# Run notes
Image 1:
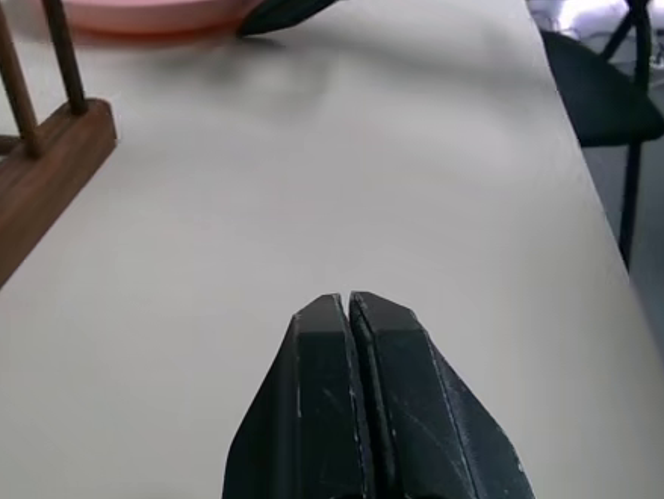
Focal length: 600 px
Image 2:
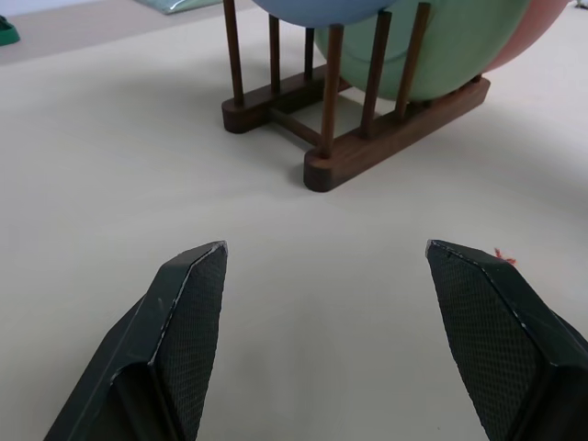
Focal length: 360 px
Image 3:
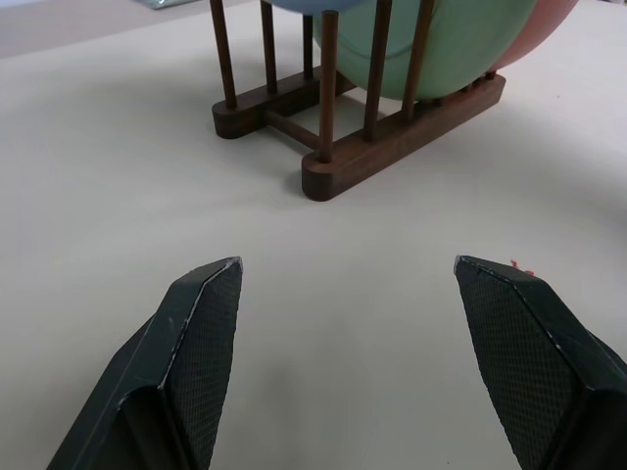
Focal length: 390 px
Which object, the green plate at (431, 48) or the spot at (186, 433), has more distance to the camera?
The green plate at (431, 48)
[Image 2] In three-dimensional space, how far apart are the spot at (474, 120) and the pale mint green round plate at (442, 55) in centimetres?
9.3 centimeters
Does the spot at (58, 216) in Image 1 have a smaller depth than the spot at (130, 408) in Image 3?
No
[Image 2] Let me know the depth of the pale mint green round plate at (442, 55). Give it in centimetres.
23.4 centimeters
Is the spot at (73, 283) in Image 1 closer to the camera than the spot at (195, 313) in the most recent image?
No
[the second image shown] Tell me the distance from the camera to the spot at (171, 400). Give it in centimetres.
6.2 centimeters
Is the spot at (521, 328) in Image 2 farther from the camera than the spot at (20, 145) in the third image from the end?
No
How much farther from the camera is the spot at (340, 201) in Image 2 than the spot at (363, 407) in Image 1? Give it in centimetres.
15.7 centimeters
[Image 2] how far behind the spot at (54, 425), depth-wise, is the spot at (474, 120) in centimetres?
25.2 centimeters
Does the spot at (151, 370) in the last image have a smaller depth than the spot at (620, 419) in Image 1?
Yes
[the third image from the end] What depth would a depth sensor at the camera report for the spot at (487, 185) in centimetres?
26.2 centimeters
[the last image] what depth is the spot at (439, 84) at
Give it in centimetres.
25.1 centimeters
